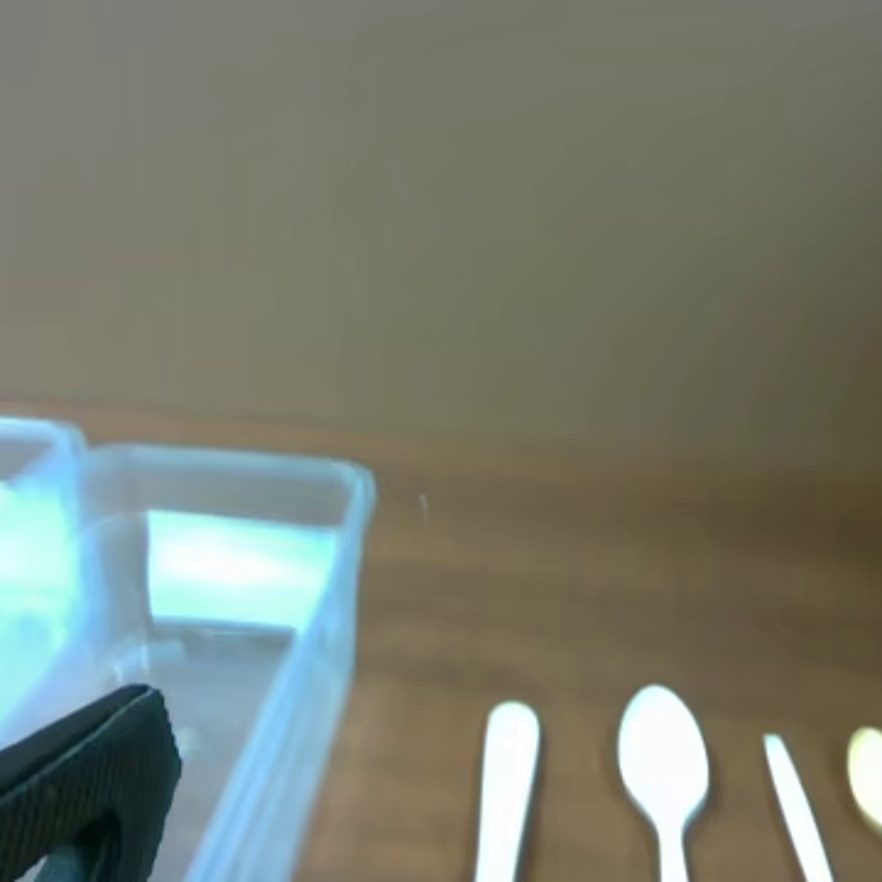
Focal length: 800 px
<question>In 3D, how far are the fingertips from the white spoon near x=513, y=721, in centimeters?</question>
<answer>27.8 cm.</answer>
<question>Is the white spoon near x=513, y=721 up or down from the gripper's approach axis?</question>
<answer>Down.</answer>
